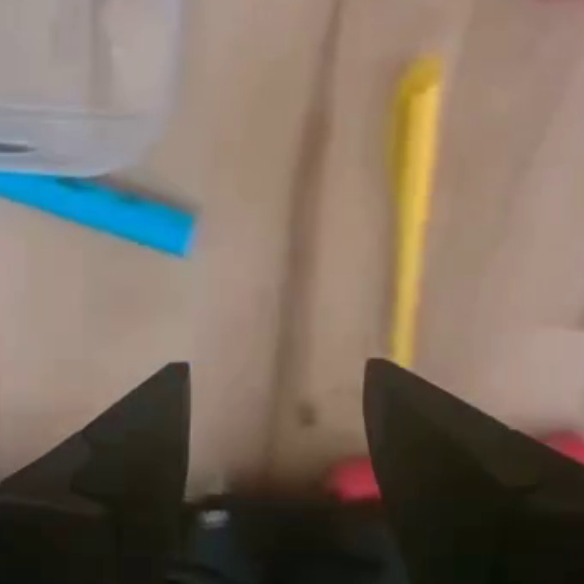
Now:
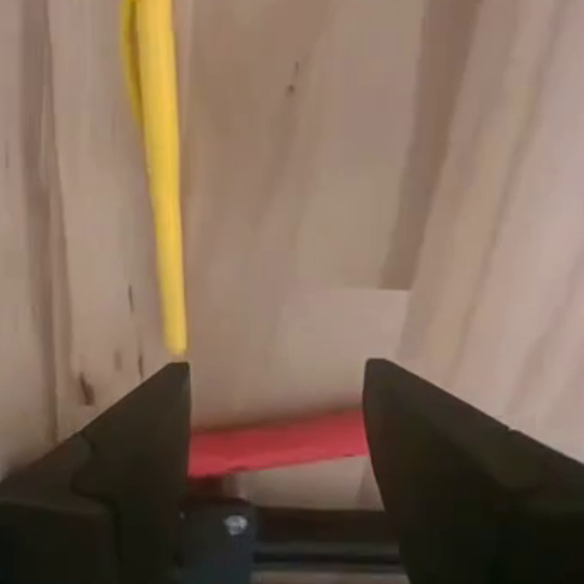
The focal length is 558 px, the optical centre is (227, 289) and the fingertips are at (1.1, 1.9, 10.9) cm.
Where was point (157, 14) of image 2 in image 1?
[425, 108]
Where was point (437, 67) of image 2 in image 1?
out of view
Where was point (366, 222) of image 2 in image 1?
[574, 271]
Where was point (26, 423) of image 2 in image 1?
[248, 441]
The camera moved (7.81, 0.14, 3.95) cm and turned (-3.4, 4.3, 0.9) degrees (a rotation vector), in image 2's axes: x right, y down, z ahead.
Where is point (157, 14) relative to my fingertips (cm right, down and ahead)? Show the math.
Same point in image 1: (425, 108)
Lens distortion: small
With the camera's turn undone = (425, 108) rotated by (3.4, -4.3, -0.9) degrees = (380, 73)
Shift in x = 380 − 157 = 223 px
Pixels from centre = 380 − 227 = 153 px
Depth = (focal length × move right − pixels from centre × move ahead) ÷ shift = (558 × 7.81 − 153 × 3.95) ÷ 223 = (4357.98 − 604.35) ÷ 223 = 3753.63 ÷ 223 = 16.8 cm
Right of the camera = (x − centre x) × depth ÷ focal length = (157 − 227) × 16.8 ÷ 558 = -2.1 cm
Down from the camera = (y − centre y) × depth ÷ focal length = (14 − 289) × 16.8 ÷ 558 = -8.3 cm
From the fingertips = (right, down, depth) − fingertips = (-2.1, -8.3, 16.8) − (1.1, 1.9, 10.9) = (-3.2, -10.2, 5.9) cm
Would closing now pinch that exact spot? no
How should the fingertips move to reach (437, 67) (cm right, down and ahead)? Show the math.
Same point in image 1: out of view, so can't triangulate
Estimated depth ≈ 18.5 cm
Right of the camera = (x − centre x) × depth ÷ focal length = (437 − 227) × 18.5 ÷ 558 = 7.0 cm
Down from the camera = (y − centre y) × depth ÷ focal length = (67 − 289) × 18.5 ÷ 558 = -7.4 cm
From the fingertips = (right, down, depth) − fingertips = (7.0, -7.4, 18.5) − (1.1, 1.9, 10.9) = (5.9, -9.3, 7.6) cm
Would closing now pinch that exact spot? no
